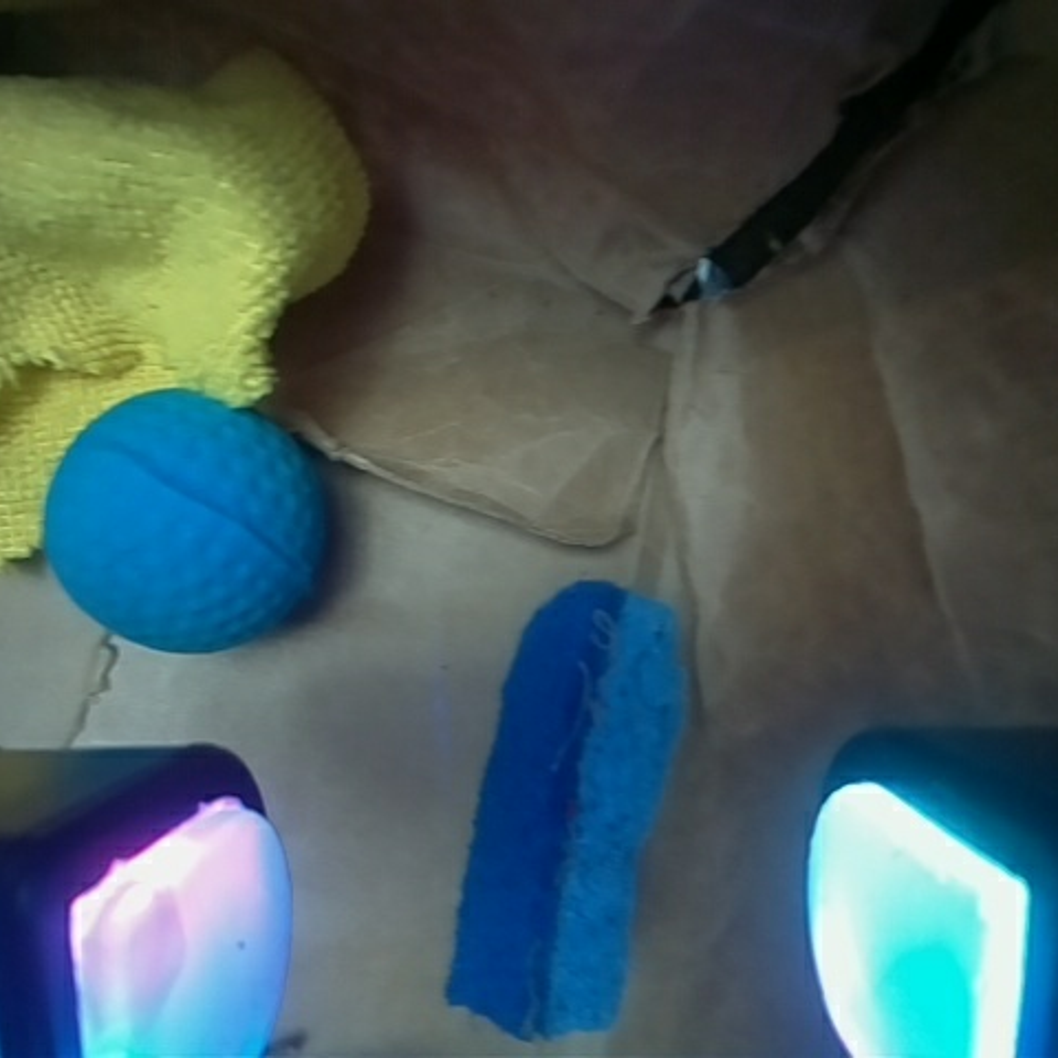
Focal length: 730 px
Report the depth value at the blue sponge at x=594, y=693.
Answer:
114 mm
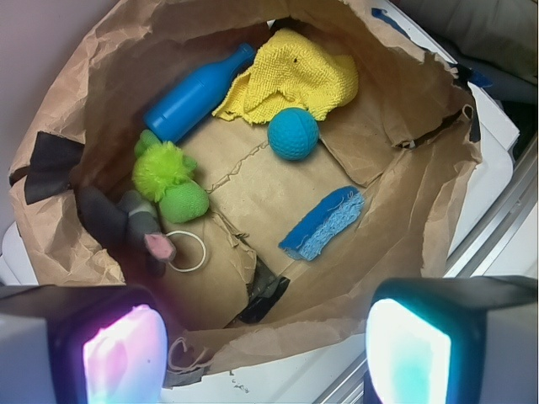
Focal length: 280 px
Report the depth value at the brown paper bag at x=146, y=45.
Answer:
195 mm
